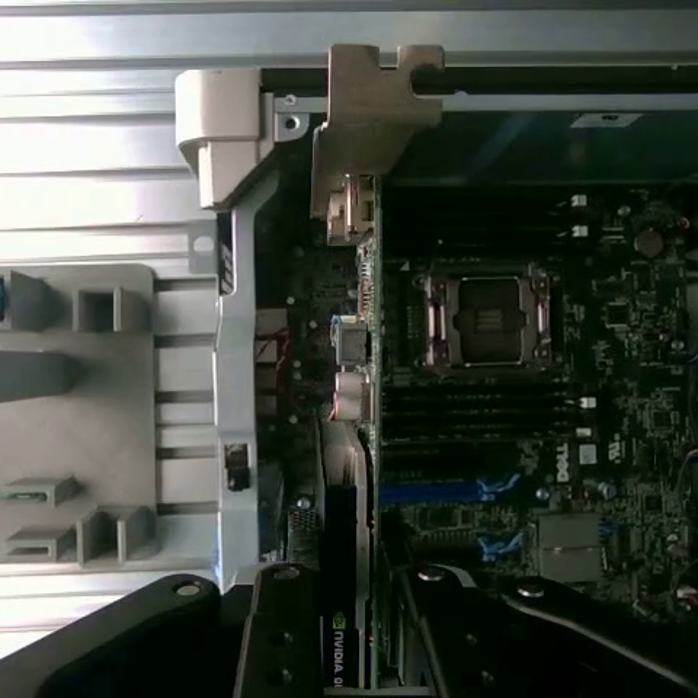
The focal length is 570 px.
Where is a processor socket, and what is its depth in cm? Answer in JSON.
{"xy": [486, 319], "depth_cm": 39.2}
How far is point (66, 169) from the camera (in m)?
0.408
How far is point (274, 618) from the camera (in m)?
0.091
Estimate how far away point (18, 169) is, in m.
0.408
